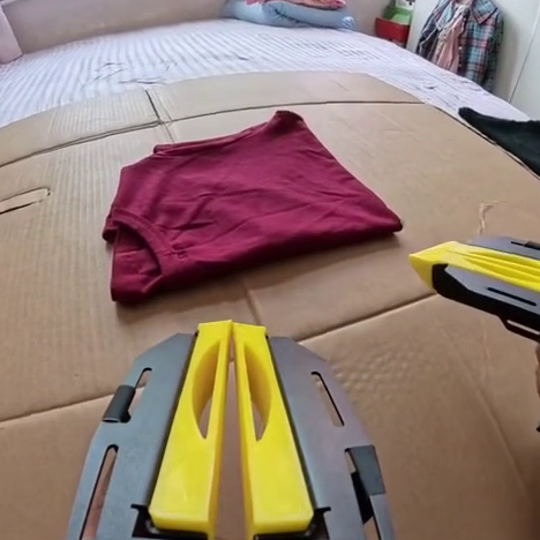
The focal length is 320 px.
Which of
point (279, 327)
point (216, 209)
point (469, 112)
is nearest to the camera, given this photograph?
point (279, 327)

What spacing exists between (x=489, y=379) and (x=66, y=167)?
0.698 meters

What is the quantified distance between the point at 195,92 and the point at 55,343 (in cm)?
73.1

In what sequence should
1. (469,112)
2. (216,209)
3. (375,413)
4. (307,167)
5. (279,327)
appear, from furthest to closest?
(469,112) > (307,167) > (216,209) > (279,327) > (375,413)

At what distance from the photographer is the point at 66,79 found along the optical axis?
1033 millimetres

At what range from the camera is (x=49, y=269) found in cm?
33.3

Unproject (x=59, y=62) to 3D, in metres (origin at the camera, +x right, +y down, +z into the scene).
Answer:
(-1.003, -1.113, 1.269)

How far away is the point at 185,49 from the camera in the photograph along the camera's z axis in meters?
1.283

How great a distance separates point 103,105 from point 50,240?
54.4 centimetres

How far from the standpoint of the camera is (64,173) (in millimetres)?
489

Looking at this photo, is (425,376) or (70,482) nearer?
(70,482)

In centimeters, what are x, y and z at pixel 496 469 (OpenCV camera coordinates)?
(22.4, 17.3, 23.0)

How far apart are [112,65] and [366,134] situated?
1.121m

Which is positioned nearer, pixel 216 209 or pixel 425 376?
pixel 425 376

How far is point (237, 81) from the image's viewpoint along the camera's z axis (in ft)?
2.802

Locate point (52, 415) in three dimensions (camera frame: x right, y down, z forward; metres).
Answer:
(-0.188, 0.122, 0.220)

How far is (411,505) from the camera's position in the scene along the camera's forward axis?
0.207 metres

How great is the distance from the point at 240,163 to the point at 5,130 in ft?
2.386

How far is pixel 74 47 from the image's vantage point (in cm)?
153.3

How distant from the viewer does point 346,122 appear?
68.1 centimetres

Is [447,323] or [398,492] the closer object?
[398,492]

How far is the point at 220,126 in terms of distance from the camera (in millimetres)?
626

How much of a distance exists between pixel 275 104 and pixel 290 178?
387 mm
